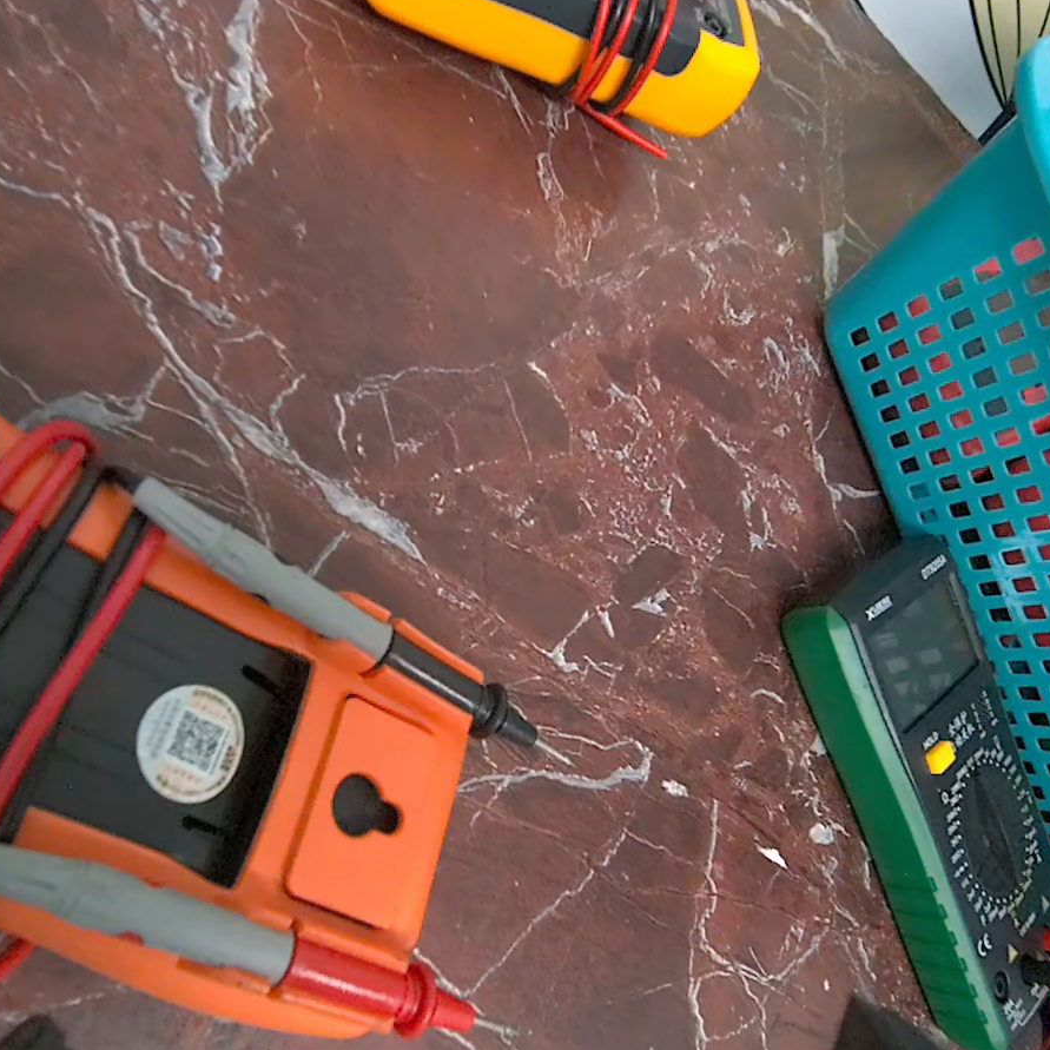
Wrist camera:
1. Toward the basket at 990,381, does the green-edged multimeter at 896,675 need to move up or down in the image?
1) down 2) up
2)
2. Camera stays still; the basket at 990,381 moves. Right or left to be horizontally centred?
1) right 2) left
2)
